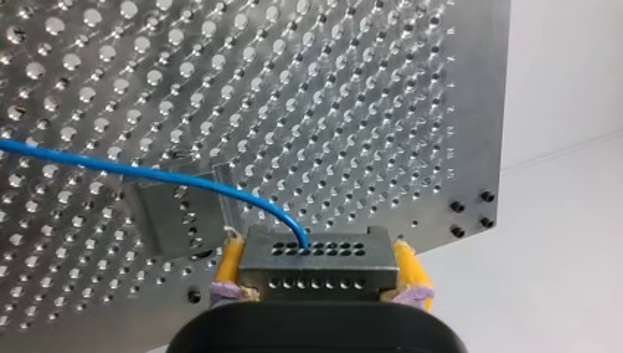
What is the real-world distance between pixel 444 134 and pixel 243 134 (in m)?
0.161

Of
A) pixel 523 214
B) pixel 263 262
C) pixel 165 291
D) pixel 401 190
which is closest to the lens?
pixel 263 262

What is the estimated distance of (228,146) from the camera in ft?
1.000

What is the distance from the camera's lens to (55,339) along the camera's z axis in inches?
13.35

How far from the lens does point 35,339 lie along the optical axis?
1.095 feet

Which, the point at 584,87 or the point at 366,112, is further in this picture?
the point at 584,87

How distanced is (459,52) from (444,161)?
0.291ft

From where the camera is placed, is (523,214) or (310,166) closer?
(310,166)

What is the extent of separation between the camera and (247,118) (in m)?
0.299

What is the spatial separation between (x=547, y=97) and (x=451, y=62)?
37.0 centimetres

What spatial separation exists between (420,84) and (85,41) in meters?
0.220

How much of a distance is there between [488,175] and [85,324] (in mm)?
351

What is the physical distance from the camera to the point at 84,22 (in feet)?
0.804

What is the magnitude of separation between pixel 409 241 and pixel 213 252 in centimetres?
17.4

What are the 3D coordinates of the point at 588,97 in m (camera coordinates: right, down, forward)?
(0.397, -0.132, 0.641)

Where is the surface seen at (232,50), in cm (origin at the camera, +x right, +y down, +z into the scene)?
(-5.0, -8.6, 27.5)

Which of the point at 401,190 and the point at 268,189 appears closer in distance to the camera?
the point at 268,189

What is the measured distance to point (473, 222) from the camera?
413mm

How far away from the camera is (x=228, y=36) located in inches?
10.66

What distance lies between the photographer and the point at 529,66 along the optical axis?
579 millimetres

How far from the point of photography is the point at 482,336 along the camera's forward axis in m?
0.521

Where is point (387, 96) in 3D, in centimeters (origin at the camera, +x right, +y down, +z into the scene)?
(5.4, -6.7, 32.2)

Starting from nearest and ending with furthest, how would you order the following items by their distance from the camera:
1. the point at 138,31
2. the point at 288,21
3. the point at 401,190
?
the point at 138,31 < the point at 288,21 < the point at 401,190
